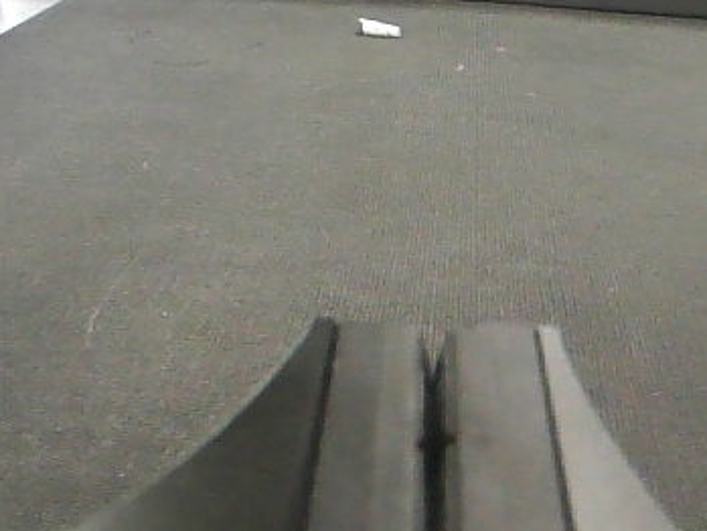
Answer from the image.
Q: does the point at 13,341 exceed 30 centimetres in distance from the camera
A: Yes
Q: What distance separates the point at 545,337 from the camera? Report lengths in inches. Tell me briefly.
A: From the viewpoint of this photo, the point at 545,337 is 4.4 inches away.
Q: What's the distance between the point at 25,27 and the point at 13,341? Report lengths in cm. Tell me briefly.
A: The point at 25,27 and the point at 13,341 are 48.2 centimetres apart.
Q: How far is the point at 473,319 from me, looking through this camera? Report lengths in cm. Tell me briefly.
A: The point at 473,319 lies at roughly 41.7 centimetres from the camera.
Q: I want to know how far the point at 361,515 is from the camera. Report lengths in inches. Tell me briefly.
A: Measured from the camera, the point at 361,515 is 3.2 inches away.
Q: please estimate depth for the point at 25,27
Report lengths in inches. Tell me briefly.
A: The point at 25,27 is at a depth of 31.6 inches.
